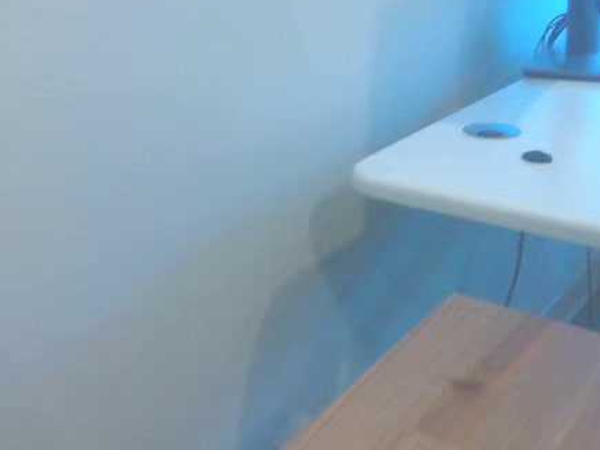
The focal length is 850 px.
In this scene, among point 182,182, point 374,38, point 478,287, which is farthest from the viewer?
point 478,287

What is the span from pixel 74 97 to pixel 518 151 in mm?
542

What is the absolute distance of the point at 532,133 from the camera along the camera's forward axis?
107.1 centimetres

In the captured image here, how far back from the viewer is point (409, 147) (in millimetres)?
1022

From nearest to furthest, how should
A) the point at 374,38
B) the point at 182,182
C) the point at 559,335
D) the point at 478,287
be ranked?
the point at 559,335 → the point at 182,182 → the point at 374,38 → the point at 478,287

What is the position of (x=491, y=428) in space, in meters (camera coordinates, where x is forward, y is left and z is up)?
(0.536, -0.117, -0.126)

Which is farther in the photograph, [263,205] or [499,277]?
[499,277]

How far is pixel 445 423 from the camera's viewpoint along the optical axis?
1.777ft

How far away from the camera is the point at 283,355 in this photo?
1070 mm

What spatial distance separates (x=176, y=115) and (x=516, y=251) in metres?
1.110

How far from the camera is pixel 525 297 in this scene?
5.948 feet

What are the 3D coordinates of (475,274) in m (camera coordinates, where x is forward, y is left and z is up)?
(1.602, -0.326, -0.093)

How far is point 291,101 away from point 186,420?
1.217ft

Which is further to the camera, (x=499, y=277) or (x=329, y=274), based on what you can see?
(x=499, y=277)

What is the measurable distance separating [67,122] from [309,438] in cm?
33.2

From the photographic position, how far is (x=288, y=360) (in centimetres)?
108.3

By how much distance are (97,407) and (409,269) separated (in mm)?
669

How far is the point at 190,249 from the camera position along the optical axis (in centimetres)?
86.3

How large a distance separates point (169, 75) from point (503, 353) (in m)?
0.386

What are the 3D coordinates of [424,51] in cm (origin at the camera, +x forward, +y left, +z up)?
(121.9, -17.7, 24.7)

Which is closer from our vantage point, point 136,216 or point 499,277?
point 136,216

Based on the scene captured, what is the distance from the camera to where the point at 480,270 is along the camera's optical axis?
161.9cm

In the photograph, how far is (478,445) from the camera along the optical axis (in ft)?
1.709
